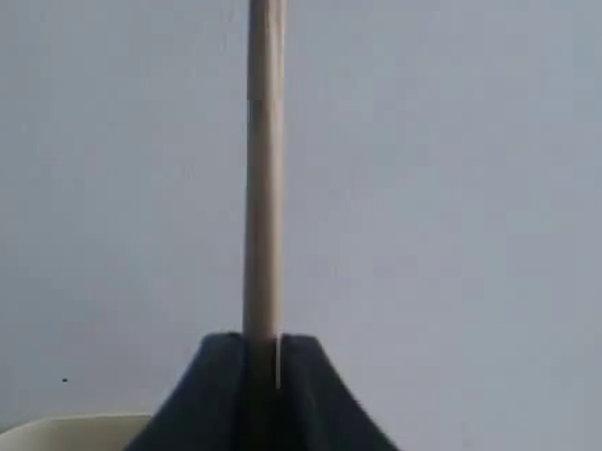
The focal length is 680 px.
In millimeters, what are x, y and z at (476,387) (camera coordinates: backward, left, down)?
(-477, -118, 109)

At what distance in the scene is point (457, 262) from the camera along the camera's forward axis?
16.00 inches

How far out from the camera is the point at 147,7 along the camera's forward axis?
25.0cm

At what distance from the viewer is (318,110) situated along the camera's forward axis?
0.309 metres

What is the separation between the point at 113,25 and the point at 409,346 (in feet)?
0.876

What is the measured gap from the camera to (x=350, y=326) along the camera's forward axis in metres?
0.390

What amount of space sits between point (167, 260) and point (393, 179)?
122 millimetres

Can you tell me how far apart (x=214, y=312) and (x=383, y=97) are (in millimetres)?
134

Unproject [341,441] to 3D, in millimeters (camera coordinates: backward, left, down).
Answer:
(-83, -5, 26)

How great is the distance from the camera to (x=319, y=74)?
0.299m

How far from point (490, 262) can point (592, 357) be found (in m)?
0.165

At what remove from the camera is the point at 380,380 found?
0.426m

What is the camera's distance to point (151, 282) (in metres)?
0.314

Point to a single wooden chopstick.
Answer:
[265, 110]

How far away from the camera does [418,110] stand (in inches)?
13.21

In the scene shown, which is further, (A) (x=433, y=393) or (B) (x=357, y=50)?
(A) (x=433, y=393)
